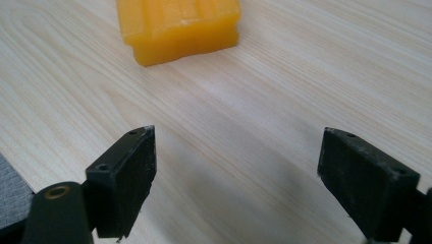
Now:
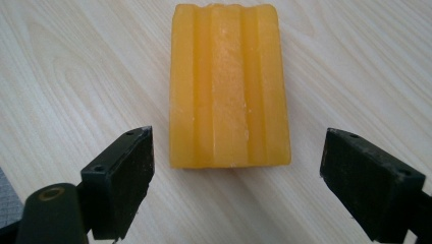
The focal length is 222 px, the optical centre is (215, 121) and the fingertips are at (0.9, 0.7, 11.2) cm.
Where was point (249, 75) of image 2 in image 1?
out of view
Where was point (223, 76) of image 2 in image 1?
out of view
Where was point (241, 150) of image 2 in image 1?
[191, 10]
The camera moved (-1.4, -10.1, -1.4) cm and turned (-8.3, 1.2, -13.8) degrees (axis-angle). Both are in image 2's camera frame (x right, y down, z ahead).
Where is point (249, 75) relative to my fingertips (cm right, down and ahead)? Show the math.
Same point in image 1: out of view, so can't triangulate
Depth ≈ 13.9 cm
Right of the camera = (x - centre x) * depth / focal length = (249 - 215) * 13.9 / 222 = 2.1 cm
Down from the camera = (y - centre y) * depth / focal length = (75 - 121) * 13.9 / 222 = -2.9 cm
Offset = (right, down, depth) - fingertips = (2.1, -2.9, 13.9) - (0.9, 0.7, 11.2) = (1.2, -3.6, 2.7) cm
Would closing now pinch that exact spot? no
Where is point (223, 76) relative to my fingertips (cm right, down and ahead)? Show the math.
Same point in image 1: out of view, so can't triangulate
Depth ≈ 13.8 cm
Right of the camera = (x - centre x) * depth / focal length = (223 - 215) * 13.8 / 222 = 0.5 cm
Down from the camera = (y - centre y) * depth / focal length = (76 - 121) * 13.8 / 222 = -2.8 cm
Offset = (right, down, depth) - fingertips = (0.5, -2.8, 13.8) - (0.9, 0.7, 11.2) = (-0.4, -3.5, 2.6) cm
Would closing now pinch that exact spot? no
